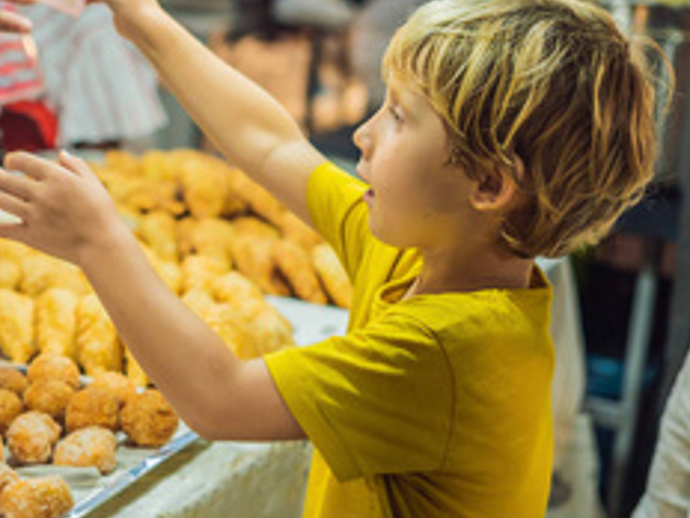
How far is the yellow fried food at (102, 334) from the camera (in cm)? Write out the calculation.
Edge pixels: (91, 294), (91, 374)
Physical size ~ 12.1 cm
Size in pixels = 374 - 294 = 80 px
Focal length ~ 1440 px
Depth = focal length * physical size / size in pixels = 1440 * 12.1 / 80 = 217.8 cm
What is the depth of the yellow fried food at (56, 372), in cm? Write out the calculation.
Edge pixels: (27, 368), (81, 374)
Physical size ~ 7.4 cm
Size in pixels = sqrt((81 - 27)**2 + (374 - 368)**2) = 54 px
Depth = focal length * physical size / size in pixels = 1440 * 7.4 / 54 = 197.3 cm
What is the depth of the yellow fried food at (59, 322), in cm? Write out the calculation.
Edge pixels: (57, 287), (52, 353)
Physical size ~ 10.2 cm
Size in pixels = sqrt((57 - 52)**2 + (353 - 287)**2) = 66 px
Depth = focal length * physical size / size in pixels = 1440 * 10.2 / 66 = 222.5 cm
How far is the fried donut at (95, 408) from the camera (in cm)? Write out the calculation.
Edge pixels: (65, 408), (120, 408)
Physical size ~ 7.2 cm
Size in pixels = 120 - 65 = 55 px
Depth = focal length * physical size / size in pixels = 1440 * 7.2 / 55 = 188.5 cm
